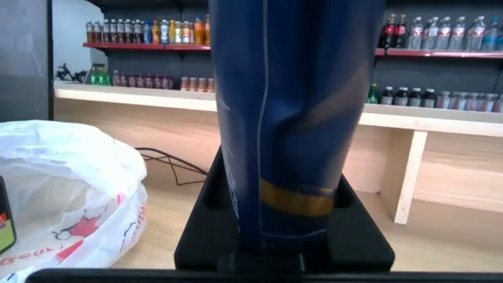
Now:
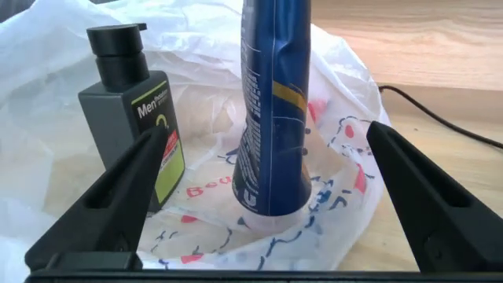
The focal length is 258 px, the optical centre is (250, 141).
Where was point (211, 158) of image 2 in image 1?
[45, 233]
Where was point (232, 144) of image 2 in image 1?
[71, 222]
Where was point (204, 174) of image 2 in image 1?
[27, 247]
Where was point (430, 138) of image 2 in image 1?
hidden
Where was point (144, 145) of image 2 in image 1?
out of view
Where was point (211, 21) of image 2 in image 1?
[56, 138]
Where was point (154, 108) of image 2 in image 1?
out of view
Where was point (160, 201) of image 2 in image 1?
out of view
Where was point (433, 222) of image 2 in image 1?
on the gripper
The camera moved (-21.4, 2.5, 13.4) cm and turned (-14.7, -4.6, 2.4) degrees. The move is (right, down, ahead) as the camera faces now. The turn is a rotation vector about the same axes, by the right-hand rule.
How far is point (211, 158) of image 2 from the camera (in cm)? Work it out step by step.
Match in image 1: (45, 233)
Lens distortion: small
Corrected for the turn = (45, 233) rotated by (14.7, 4.6, -2.4) degrees = (89, 167)
Shift in x = 89 − 211 = -122 px
Pixels from centre = 89 − 250 = -161 px
Depth = (focal length × move right − pixels from centre × move ahead) / shift = (258 × (-21.4) − (-161) × 13.4) / (-122) = (-5521.2 − (-2157.4)) / (-122) = -3363.8 / (-122) = 27.6 cm
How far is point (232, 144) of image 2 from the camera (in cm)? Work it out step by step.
Match in image 1: (71, 222)
Lens distortion: small
Corrected for the turn = (71, 222) rotated by (14.7, 4.6, -2.4) degrees = (109, 157)
Shift in x = 109 − 232 = -123 px
Pixels from centre = 109 − 250 = -141 px
Depth = (focal length × move right − pixels from centre × move ahead) / shift = (258 × (-21.4) − (-141) × 13.4) / (-123) = (-5521.2 − (-1889.4)) / (-123) = -3631.8 / (-123) = 29.5 cm
